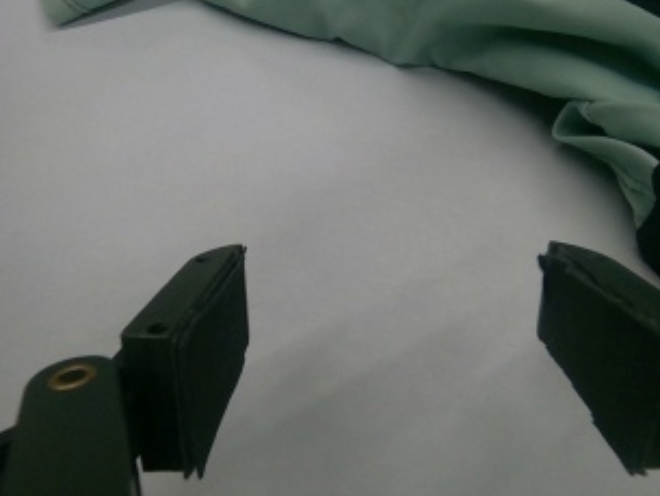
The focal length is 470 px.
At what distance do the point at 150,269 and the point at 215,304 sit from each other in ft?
0.247

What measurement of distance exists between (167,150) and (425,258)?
0.331ft

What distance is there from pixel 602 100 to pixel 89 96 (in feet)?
0.621

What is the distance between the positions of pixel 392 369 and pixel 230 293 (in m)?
0.056

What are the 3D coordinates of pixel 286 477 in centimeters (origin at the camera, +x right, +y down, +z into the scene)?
(-1.0, 5.3, 10.9)

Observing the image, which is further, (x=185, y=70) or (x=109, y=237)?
(x=185, y=70)

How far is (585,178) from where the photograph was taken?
0.513 feet

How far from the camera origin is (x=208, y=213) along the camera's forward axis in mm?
155

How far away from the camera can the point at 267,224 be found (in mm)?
152

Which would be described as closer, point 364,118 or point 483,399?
point 483,399

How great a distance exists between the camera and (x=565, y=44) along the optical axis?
0.496 ft

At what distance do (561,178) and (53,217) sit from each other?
0.171 meters

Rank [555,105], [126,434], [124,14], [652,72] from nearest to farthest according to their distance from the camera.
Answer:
[126,434], [652,72], [555,105], [124,14]

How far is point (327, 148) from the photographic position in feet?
0.557

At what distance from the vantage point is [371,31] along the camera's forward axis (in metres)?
0.196

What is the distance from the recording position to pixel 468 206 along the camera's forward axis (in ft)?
0.499

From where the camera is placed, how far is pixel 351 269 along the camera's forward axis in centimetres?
14.1

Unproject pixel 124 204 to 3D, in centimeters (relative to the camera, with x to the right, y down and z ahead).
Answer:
(-6.9, -1.4, 15.9)

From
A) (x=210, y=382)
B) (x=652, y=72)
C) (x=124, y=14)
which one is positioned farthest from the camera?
(x=124, y=14)

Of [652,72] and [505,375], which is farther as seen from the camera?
[652,72]

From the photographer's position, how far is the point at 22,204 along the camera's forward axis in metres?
0.161

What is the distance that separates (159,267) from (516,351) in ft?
0.348

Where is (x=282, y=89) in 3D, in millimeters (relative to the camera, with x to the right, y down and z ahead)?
(-19, -64, 190)
